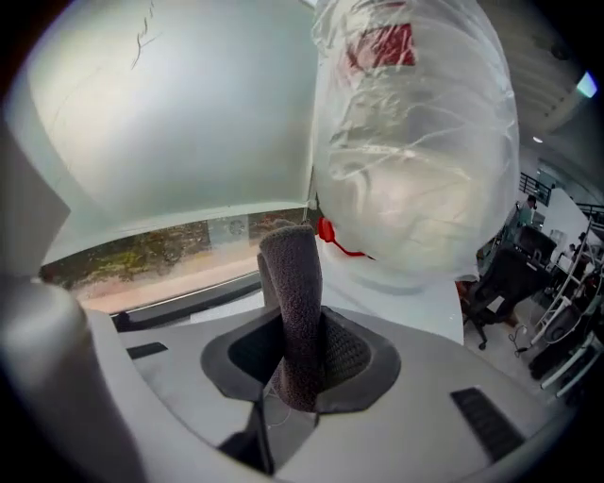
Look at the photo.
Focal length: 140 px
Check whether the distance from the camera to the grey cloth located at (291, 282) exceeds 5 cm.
yes
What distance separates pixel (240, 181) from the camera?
It's about 54 cm away.
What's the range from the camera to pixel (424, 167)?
It's roughly 9 cm from the lens.
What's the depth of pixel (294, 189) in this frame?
It's roughly 73 cm from the lens.
